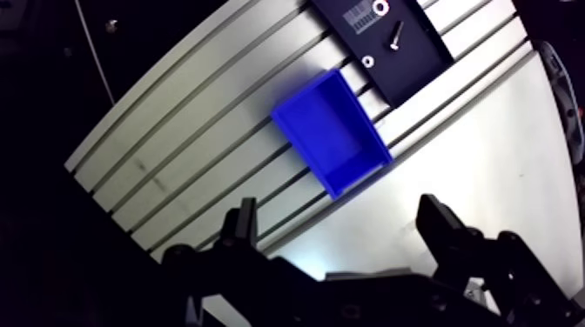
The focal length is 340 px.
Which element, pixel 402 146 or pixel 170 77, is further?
pixel 402 146

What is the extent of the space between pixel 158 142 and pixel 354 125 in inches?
11.89

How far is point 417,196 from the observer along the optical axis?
1.730ft

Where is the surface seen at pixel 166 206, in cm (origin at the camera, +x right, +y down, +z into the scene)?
(-19.0, 6.6, 53.6)

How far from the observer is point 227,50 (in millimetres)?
453

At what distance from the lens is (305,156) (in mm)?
435

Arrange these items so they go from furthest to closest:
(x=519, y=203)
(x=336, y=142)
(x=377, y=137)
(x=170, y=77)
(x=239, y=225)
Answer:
(x=519, y=203), (x=336, y=142), (x=170, y=77), (x=377, y=137), (x=239, y=225)

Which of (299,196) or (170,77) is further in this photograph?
(299,196)

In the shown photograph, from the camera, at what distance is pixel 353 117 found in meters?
0.483

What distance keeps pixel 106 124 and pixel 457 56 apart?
1.894 feet

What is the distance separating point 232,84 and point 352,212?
275mm

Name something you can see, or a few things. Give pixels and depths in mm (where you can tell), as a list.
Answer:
- white label (357, 17): 433 mm
- washer (380, 8)
- small nut (367, 62): 457 mm

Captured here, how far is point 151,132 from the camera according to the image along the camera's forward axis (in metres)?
0.498

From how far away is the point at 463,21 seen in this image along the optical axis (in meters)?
0.437

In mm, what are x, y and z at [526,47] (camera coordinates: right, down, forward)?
(439, -213, 447)

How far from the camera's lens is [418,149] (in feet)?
1.642

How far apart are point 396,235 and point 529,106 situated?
1.138 feet

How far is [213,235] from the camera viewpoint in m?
0.558
